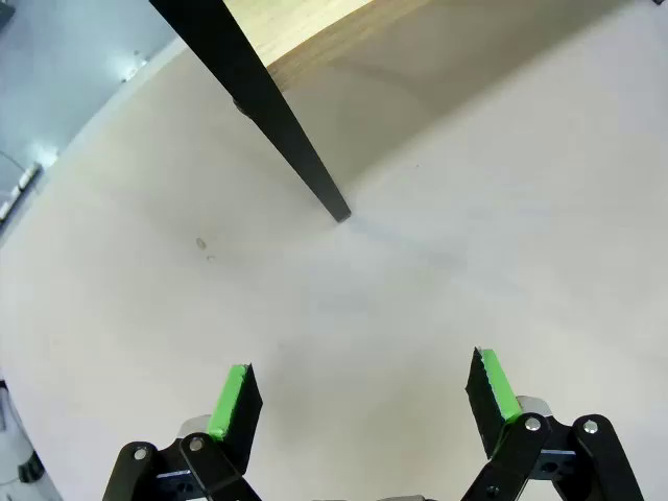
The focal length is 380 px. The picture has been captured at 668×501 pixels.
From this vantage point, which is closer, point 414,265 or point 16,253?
point 414,265

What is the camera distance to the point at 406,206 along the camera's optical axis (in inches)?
9.64

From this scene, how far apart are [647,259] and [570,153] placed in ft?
0.332

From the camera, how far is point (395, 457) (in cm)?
23.2

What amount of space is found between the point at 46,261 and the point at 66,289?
0.140 feet

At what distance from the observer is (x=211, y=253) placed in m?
0.259

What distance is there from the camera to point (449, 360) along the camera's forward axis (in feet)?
0.766

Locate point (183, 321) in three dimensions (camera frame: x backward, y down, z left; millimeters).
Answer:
(-257, 38, 116)

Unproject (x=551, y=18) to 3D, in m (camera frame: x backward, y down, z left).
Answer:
(-0.244, -0.224, -0.186)

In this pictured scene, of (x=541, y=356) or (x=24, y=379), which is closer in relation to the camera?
(x=541, y=356)

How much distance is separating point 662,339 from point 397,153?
0.251m

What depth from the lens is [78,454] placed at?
26.2cm

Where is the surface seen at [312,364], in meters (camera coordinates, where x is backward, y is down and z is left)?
(-0.244, 0.063, 0.019)

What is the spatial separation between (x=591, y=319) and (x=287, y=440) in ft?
0.751

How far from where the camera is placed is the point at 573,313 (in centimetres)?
22.5

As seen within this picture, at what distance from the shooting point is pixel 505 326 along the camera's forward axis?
0.231 metres

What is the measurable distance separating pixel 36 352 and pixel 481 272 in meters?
0.400

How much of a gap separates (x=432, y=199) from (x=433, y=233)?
0.075ft

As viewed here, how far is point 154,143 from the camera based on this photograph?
0.273 meters

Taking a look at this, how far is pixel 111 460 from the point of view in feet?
0.842

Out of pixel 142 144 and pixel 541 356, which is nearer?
pixel 541 356
